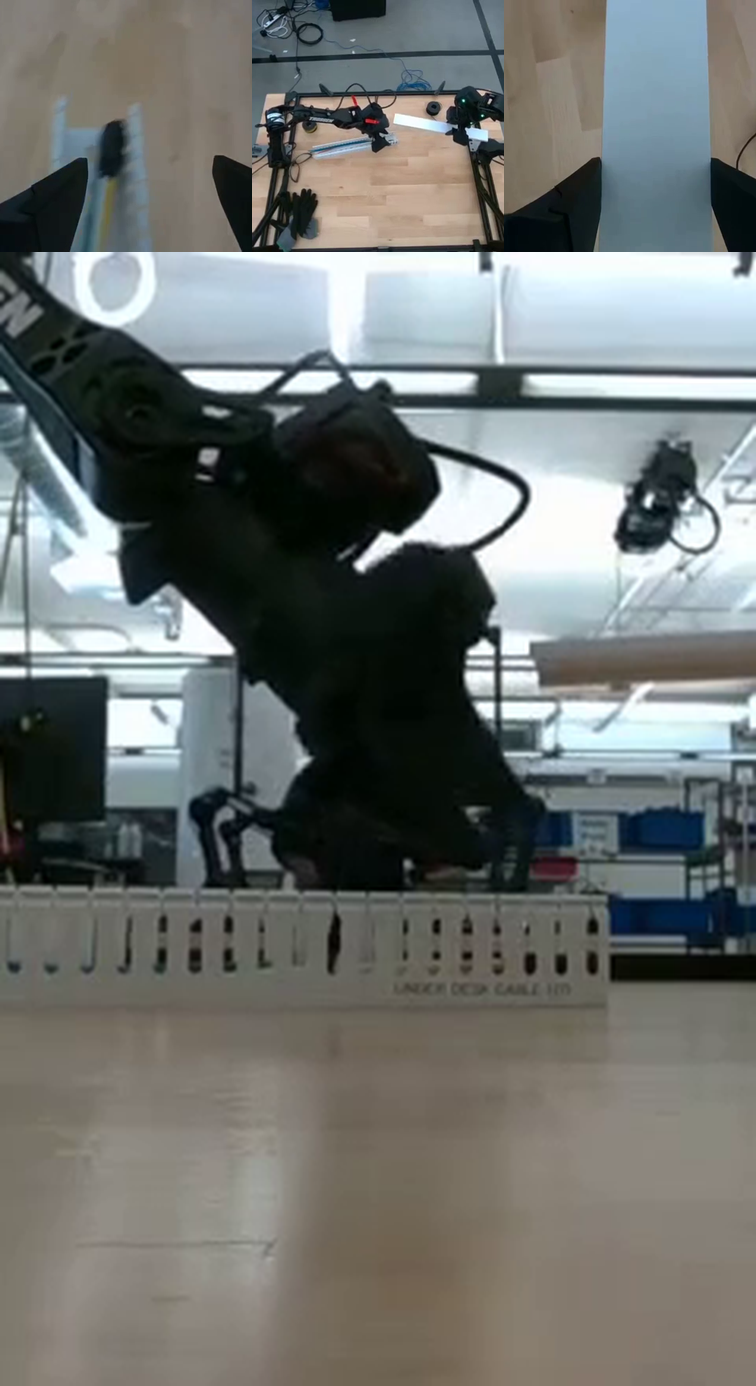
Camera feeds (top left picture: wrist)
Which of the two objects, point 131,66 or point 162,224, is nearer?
point 162,224

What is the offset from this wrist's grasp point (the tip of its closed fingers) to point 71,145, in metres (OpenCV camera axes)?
(-0.054, -0.004, 0.067)

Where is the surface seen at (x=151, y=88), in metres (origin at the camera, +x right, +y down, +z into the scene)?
(0.024, -0.036, 0.217)

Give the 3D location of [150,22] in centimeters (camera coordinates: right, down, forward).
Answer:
(2.7, -11.5, 25.1)

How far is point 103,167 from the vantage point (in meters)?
0.17

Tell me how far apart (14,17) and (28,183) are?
152 mm

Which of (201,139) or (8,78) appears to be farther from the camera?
(201,139)

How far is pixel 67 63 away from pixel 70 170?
141 millimetres

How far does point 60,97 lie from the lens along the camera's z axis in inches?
7.48

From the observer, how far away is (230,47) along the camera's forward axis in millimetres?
271

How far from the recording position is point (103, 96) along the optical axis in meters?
0.20

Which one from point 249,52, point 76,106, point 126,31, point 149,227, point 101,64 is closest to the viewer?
point 149,227

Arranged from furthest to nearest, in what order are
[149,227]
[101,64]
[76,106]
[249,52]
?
1. [249,52]
2. [101,64]
3. [76,106]
4. [149,227]

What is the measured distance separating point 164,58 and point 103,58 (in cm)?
6.6

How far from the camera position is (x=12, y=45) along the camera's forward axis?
0.642 ft

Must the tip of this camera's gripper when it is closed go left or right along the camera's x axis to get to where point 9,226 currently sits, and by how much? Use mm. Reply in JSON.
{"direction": "left", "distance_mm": 34}

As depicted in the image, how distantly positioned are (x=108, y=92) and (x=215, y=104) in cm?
11.0

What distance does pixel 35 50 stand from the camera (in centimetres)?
20.0

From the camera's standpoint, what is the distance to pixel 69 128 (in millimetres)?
182

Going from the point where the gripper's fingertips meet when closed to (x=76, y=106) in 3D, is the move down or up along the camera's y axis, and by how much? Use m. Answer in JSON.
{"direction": "up", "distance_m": 0.037}

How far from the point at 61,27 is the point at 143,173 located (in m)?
0.16

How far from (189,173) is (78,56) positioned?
5.72 inches

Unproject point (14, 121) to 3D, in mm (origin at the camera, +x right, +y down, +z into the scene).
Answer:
(-85, -3, 172)

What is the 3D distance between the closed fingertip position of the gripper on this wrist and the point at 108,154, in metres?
0.06

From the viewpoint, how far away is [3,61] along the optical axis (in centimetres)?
18.8

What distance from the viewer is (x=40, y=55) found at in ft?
0.65

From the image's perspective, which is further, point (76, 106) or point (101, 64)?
point (101, 64)
